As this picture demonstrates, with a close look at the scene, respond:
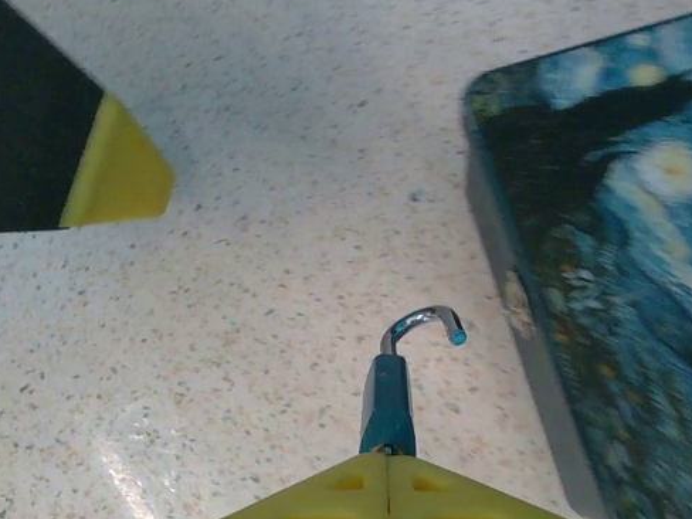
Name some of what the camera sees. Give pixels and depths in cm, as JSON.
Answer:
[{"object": "tin", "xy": [665, 258], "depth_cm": 17.6}, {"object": "padlock", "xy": [390, 407], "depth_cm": 10.2}]

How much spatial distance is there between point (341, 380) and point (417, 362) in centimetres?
3.7

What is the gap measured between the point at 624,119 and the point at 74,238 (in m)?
0.276

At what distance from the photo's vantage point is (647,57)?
0.664ft

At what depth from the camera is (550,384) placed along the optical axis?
186 millimetres

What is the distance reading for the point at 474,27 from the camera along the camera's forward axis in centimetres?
31.2

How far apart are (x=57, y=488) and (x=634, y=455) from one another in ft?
0.820

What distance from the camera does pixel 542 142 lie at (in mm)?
198

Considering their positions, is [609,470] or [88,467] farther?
[88,467]

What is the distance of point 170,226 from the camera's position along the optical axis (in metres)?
0.302

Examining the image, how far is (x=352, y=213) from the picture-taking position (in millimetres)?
285

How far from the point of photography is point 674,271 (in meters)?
0.174

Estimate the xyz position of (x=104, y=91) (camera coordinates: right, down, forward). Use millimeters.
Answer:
(-59, -41, 140)

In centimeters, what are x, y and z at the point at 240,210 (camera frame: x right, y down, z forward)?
(-5.5, -2.6, 29.8)

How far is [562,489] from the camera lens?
223 millimetres

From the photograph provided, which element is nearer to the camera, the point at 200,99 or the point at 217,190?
the point at 217,190

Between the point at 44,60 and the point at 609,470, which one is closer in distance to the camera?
the point at 44,60

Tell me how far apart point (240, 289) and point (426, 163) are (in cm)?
11.5
